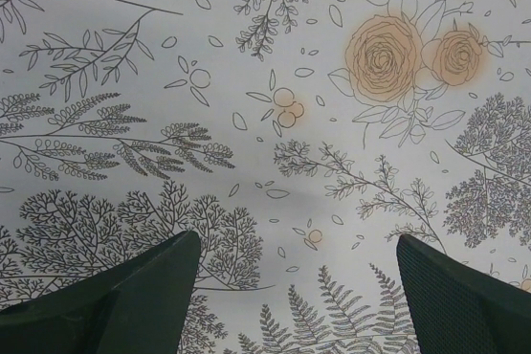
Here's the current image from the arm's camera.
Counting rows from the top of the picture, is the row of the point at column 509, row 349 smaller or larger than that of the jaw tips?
larger
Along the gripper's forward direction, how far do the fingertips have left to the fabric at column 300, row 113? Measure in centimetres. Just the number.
6
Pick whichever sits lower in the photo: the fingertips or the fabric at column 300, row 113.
the fingertips
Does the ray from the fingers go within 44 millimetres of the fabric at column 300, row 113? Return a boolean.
true
